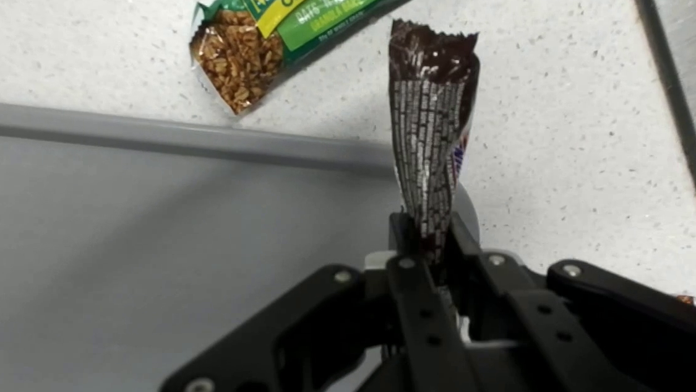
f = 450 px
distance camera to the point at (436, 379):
77 mm
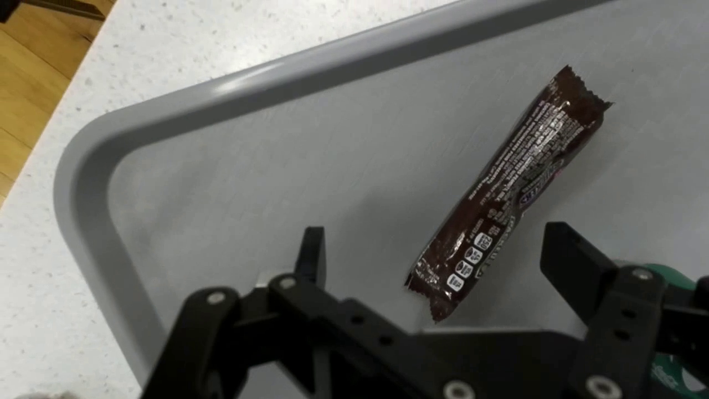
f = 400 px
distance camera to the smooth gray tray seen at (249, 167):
225 mm
